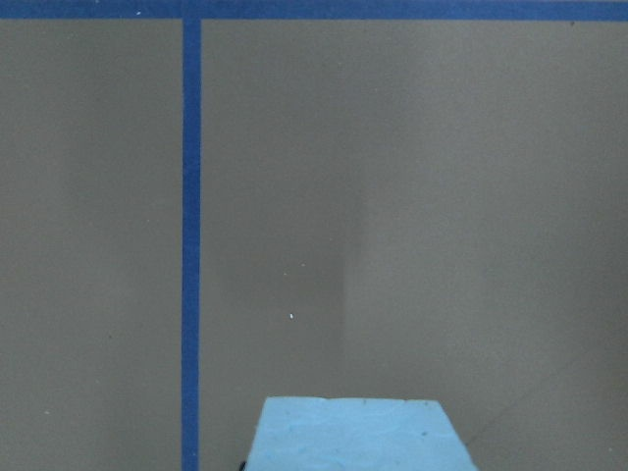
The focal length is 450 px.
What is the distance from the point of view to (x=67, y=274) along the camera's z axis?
256 mm

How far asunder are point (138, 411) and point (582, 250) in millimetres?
264

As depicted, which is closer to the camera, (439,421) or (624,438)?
(439,421)

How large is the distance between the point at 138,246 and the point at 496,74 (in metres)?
0.215

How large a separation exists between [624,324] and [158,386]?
0.262 m

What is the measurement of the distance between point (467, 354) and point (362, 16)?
0.192 meters

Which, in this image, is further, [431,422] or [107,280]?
[107,280]

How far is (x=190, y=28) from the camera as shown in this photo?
0.242 meters

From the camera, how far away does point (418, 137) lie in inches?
9.54

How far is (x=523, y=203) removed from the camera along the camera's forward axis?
243mm

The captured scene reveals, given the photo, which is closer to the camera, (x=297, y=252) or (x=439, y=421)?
(x=439, y=421)

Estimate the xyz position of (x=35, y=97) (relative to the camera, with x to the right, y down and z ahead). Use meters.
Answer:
(-0.153, -0.075, 0.249)

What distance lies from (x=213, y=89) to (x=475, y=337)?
0.646 ft

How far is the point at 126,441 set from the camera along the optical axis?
0.864ft

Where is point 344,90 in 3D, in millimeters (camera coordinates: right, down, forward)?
(16, -76, 242)

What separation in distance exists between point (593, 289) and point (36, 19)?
13.25 inches

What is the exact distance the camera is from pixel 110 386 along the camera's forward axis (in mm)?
261

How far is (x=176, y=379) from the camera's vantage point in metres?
0.259

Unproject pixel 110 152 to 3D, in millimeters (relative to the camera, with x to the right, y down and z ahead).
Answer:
(-112, -45, 250)

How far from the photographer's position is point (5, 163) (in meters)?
0.253

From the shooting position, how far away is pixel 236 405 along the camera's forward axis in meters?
0.259
